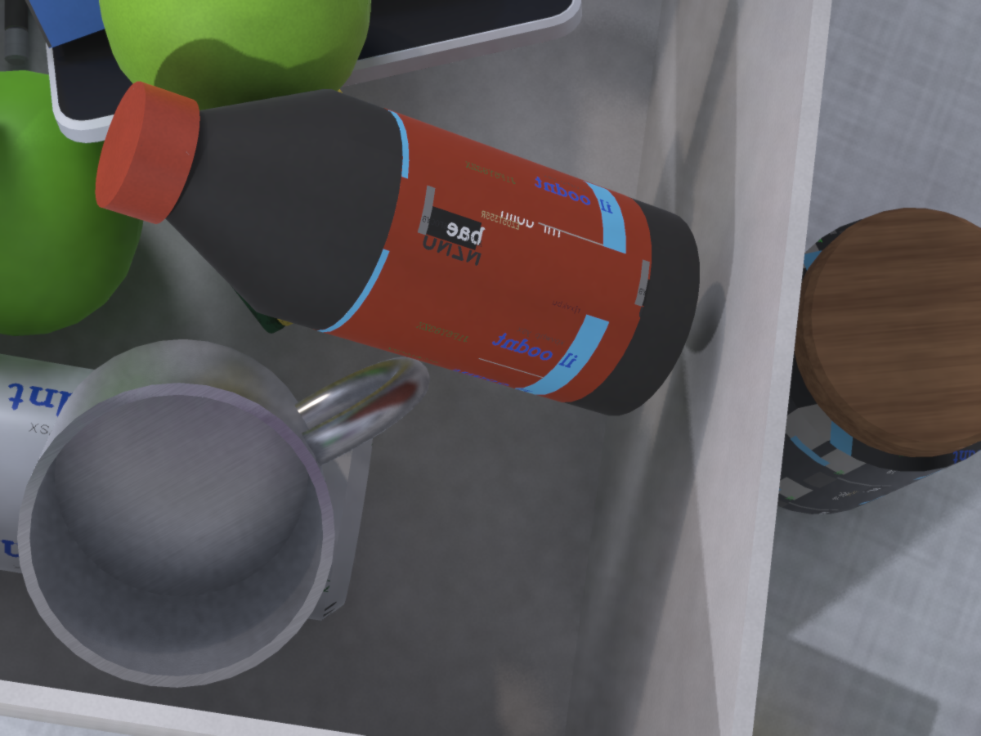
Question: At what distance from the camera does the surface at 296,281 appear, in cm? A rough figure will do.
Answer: 41 centimeters

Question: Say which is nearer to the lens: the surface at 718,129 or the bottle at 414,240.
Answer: the bottle at 414,240

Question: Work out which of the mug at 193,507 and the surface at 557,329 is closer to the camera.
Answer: the surface at 557,329

